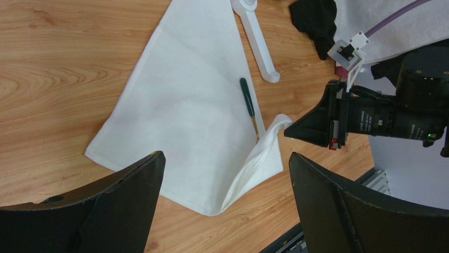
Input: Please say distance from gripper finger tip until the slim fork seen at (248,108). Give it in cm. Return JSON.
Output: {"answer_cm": 33.9}
